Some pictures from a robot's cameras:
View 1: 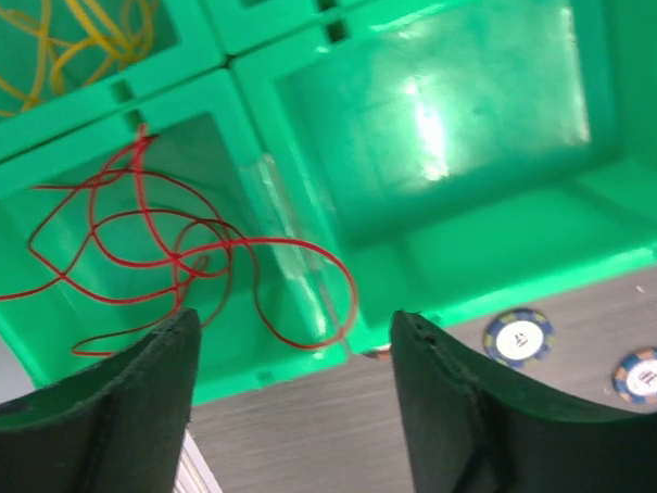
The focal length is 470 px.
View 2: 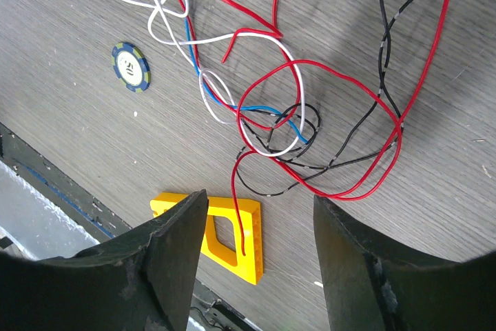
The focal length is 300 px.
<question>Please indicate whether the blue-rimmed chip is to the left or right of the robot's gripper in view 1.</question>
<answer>Right.</answer>
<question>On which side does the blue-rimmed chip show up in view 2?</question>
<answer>Left.</answer>
